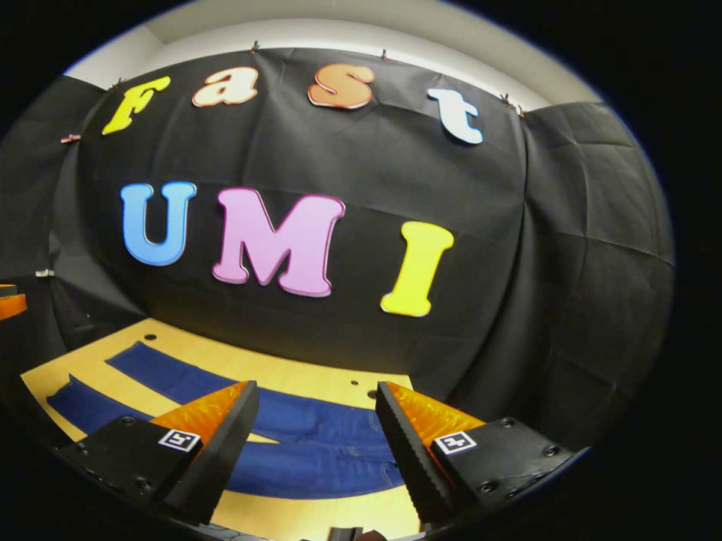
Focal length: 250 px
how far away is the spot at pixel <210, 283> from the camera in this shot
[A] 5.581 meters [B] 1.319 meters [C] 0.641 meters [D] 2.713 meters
[C]
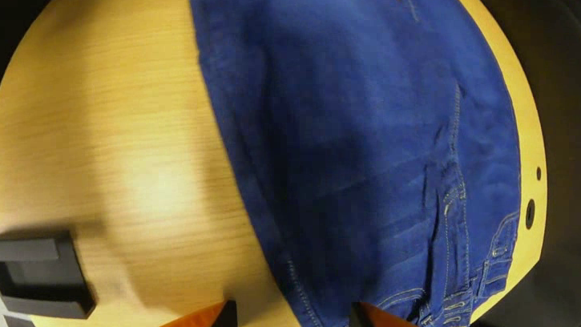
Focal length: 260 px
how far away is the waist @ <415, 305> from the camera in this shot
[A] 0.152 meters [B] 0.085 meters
[A]
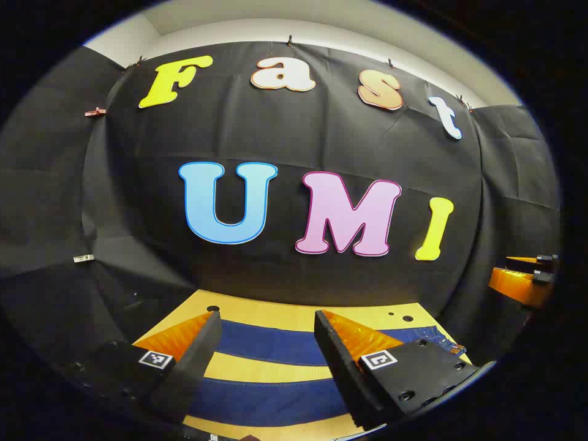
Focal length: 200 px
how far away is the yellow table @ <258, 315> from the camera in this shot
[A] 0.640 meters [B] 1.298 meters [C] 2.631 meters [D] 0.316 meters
[A]
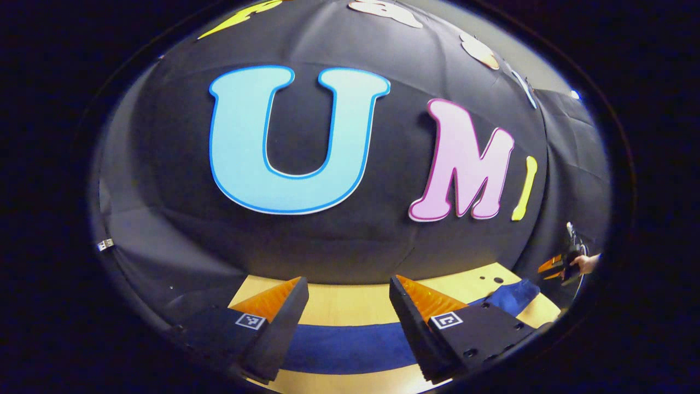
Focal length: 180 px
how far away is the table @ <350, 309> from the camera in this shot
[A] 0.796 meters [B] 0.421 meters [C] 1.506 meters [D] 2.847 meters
[B]
